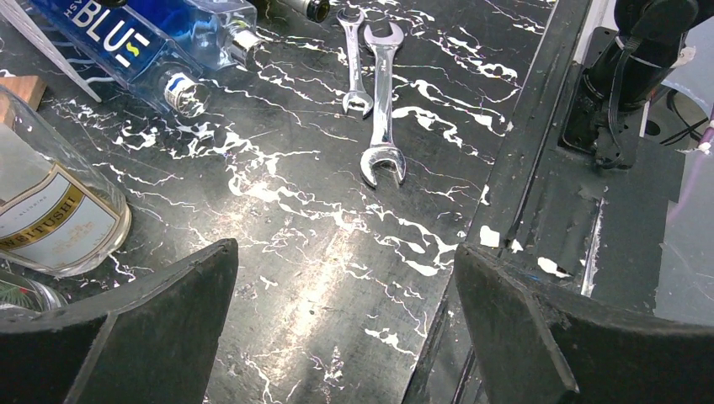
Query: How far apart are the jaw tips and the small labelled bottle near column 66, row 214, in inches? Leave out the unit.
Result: 8.4
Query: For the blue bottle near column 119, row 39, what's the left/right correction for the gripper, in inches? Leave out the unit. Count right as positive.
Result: -8.0
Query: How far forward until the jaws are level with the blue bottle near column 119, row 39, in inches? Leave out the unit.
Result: 9.3
